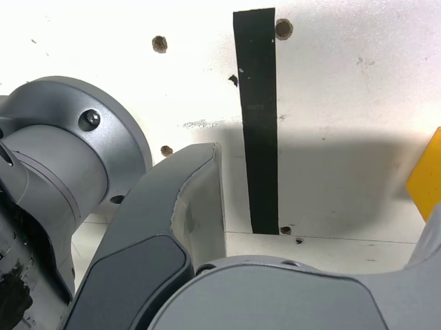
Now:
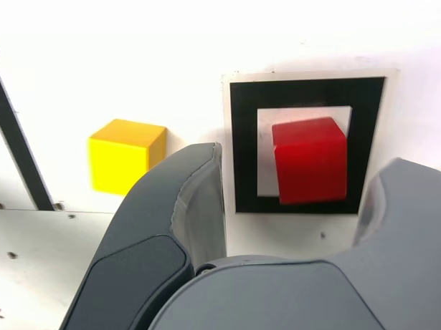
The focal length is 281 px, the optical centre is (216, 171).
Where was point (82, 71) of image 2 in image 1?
[423, 59]
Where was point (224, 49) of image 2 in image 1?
out of view
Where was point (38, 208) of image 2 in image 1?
[253, 231]
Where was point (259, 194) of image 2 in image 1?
out of view
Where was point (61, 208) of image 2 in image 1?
[289, 232]
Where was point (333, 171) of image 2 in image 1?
out of view
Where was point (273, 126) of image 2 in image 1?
out of view
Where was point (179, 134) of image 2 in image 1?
out of view
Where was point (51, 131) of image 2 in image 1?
[322, 142]
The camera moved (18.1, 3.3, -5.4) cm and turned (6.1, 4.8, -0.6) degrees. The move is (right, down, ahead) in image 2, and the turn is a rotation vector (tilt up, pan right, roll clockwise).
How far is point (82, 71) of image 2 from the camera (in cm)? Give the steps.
In image 1: (423, 59)
Lens distortion: small
Corrected for the turn = (423, 59) rotated by (-6.1, -4.8, 0.6) degrees = (383, 99)
Parallax in x = 383 - 82 = 301 px
Pixels from centre = 383 - 216 = 167 px
Depth = (focal length × move right - pixels from centre × move ahead) / parallax = (281 × 18.1 - 167 × (-5.4)) / 301 = (5086.1 - (-901.8)) / 301 = 5987.9 / 301 = 19.9 cm
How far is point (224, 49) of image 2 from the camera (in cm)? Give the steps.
In image 1: out of view, so can't triangulate
Estimated depth ≈ 17.8 cm
